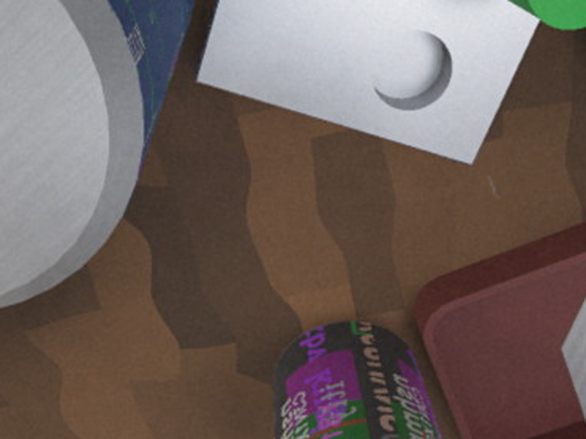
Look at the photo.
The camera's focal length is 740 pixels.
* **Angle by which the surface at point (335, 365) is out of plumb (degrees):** 0 degrees
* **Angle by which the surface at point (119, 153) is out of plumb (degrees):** 45 degrees
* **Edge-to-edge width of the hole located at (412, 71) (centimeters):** 2.2cm
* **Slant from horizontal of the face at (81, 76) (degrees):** 0 degrees
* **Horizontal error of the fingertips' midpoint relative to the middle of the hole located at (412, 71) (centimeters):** 4.3cm
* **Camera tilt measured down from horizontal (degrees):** 63 degrees
